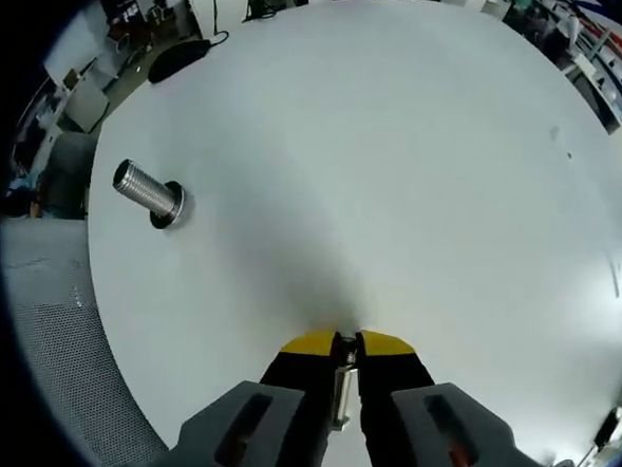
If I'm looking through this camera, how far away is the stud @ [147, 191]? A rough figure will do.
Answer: About 11 centimeters from the camera.
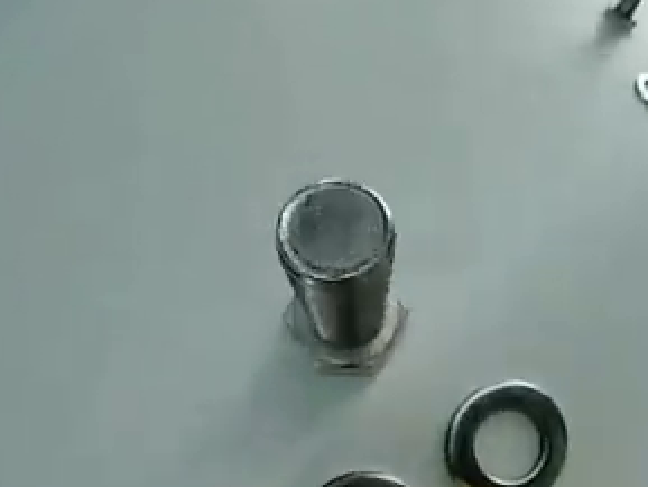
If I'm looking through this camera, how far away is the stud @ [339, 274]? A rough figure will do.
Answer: About 7 centimeters from the camera.
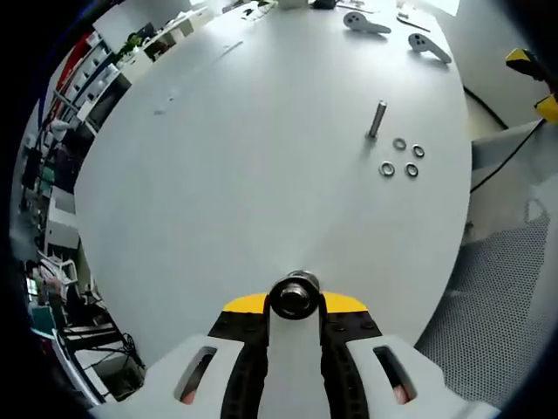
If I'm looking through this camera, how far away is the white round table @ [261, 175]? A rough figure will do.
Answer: About 21 centimeters from the camera.
